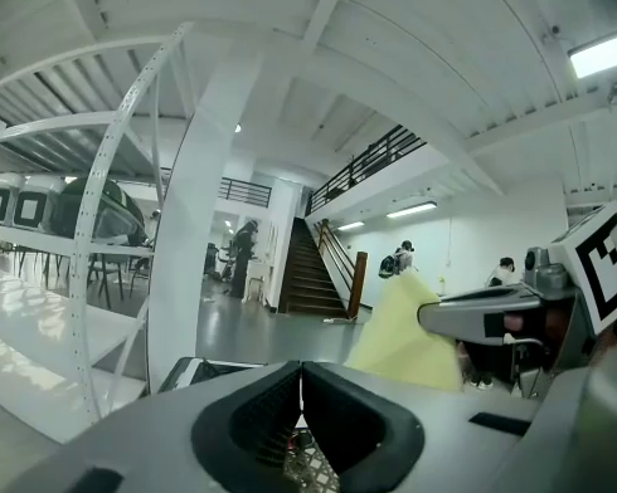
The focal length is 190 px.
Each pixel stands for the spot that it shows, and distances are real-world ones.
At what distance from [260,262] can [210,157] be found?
110.15 inches

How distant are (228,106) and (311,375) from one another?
1.367 metres

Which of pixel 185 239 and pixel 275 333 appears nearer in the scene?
pixel 185 239

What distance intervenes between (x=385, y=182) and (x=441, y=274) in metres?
2.034

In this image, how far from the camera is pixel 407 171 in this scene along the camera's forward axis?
2923mm

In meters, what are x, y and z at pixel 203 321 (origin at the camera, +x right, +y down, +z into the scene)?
(-1.451, 1.019, 2.271)

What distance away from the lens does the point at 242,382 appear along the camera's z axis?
6.7 cm

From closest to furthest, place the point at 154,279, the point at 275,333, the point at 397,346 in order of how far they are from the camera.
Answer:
the point at 397,346, the point at 154,279, the point at 275,333

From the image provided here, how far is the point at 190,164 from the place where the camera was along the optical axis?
867 millimetres

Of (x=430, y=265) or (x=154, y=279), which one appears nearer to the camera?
(x=154, y=279)

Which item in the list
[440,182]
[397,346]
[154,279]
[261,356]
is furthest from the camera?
[440,182]

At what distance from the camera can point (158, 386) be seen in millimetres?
691

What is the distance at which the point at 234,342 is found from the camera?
195.1 cm

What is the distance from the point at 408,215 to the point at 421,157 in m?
1.825

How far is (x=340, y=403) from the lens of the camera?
64 mm

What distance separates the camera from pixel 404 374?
157 mm

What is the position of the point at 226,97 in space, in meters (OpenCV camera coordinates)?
(-0.484, -0.930, 0.961)

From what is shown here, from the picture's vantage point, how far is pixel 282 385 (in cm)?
7.7

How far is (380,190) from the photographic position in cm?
347.9

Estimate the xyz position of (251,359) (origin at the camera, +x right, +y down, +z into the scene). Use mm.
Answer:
(-590, 1168, 1715)

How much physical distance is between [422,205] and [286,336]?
11.636 ft

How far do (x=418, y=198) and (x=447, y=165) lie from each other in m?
1.702

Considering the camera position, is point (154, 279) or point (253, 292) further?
point (253, 292)
